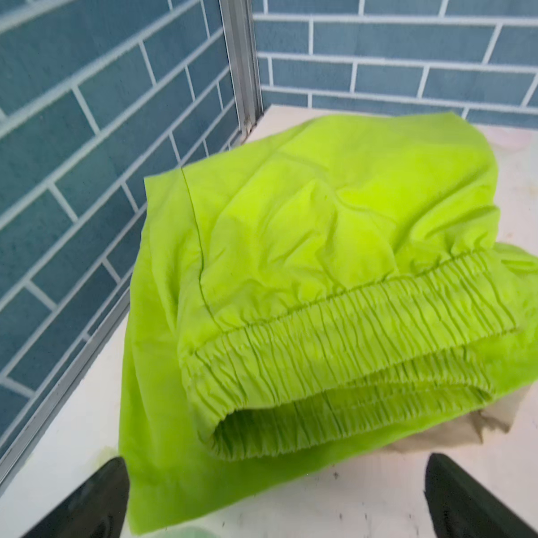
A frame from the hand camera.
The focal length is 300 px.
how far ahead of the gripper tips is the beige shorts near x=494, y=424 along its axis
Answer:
0.08 meters
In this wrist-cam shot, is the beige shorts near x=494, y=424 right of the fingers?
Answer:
Yep
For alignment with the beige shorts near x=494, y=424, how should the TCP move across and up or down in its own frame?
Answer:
Right: 0.14 meters and down: 0.07 meters
